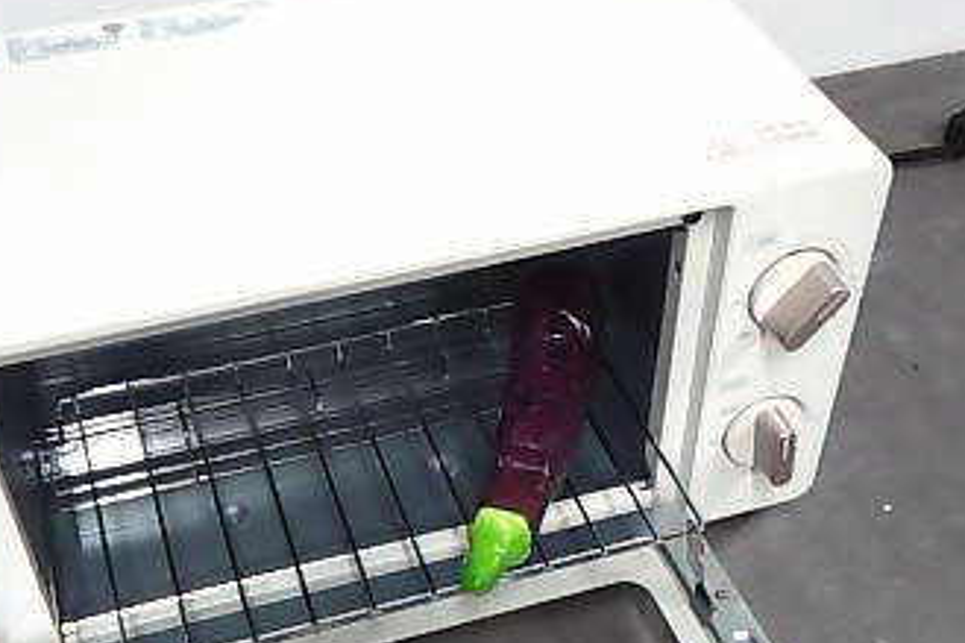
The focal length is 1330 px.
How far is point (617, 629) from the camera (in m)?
0.59
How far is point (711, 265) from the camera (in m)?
0.49
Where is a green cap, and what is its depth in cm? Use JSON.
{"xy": [500, 532], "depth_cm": 49.4}
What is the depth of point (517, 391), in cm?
52.2
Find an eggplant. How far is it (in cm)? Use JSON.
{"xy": [558, 303], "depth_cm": 54.2}
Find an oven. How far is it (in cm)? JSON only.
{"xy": [200, 259], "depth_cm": 44.0}
